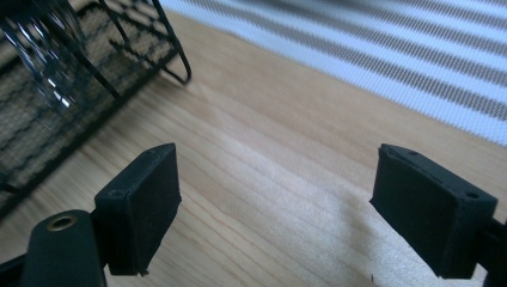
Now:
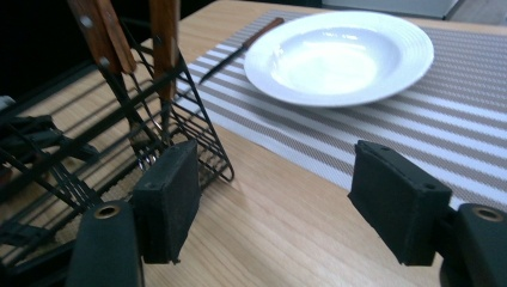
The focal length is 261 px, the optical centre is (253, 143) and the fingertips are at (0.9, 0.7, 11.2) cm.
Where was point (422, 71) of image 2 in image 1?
out of view
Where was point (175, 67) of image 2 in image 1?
out of view
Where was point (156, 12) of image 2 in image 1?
out of view
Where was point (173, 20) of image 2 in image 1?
out of view
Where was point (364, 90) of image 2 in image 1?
out of view
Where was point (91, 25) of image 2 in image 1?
out of view
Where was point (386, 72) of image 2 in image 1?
out of view
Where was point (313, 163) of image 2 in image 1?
[309, 54]
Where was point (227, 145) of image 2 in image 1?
[181, 34]
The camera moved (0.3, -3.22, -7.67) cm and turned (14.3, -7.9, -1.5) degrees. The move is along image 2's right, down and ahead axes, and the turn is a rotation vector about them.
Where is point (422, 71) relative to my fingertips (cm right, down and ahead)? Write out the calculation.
Same point in image 1: out of view, so can't triangulate
Depth by eye ~ 25.1 cm
Right of the camera ~ 16.5 cm
Down from the camera ~ -7.0 cm
Offset = (right, down, depth) - fingertips = (16.5, -7.0, 25.1) - (0.9, 0.7, 11.2) = (15.6, -7.7, 13.9) cm
Between the fingers? no
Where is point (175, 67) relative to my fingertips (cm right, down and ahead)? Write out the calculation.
Same point in image 1: out of view, so can't triangulate
Depth by eye ~ 15.0 cm
Right of the camera = (x - centre x) * depth / focal length = (175 - 253) * 15.0 / 261 = -4.5 cm
Down from the camera = (y - centre y) * depth / focal length = (67 - 143) * 15.0 / 261 = -4.4 cm
Offset = (right, down, depth) - fingertips = (-4.5, -4.4, 15.0) - (0.9, 0.7, 11.2) = (-5.4, -5.1, 3.8) cm
Between the fingers? no
